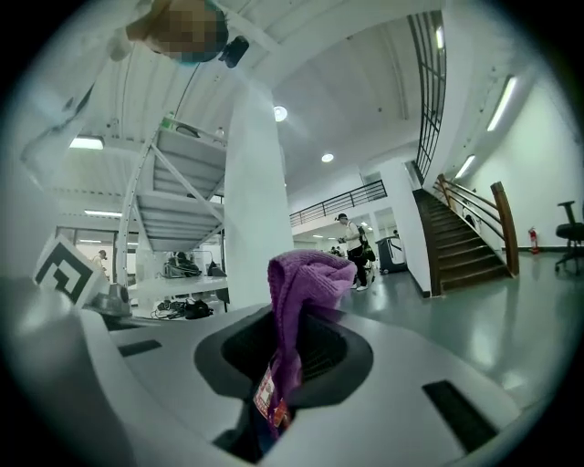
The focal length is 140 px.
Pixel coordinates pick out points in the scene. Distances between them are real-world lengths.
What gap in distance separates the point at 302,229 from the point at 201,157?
19.996ft

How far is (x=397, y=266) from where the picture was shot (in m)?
3.200

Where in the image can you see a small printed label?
(267, 398)

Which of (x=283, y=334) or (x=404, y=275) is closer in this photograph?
(x=283, y=334)

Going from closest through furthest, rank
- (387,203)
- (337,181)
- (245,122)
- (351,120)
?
1. (245,122)
2. (351,120)
3. (387,203)
4. (337,181)

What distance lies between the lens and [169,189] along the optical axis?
0.965 metres

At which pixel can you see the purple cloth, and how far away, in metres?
(307, 275), 0.087 metres

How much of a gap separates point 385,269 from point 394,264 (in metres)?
0.298

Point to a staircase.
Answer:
[465, 227]

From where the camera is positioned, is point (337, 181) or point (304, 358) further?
point (337, 181)

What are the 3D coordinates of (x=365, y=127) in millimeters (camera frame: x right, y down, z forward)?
(2639, -3858, 3738)

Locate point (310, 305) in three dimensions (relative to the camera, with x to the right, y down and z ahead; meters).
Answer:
(0.014, 0.047, 0.089)

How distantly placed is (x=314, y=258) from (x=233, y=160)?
75.8 centimetres

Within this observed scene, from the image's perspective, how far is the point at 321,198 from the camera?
6.223 m

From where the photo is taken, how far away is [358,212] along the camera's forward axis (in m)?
5.257

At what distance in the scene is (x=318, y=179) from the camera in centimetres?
621.2

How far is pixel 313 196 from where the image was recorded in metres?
6.472

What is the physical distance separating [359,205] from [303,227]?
2.755 metres

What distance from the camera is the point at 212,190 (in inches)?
46.28

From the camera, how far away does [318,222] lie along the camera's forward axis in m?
6.268
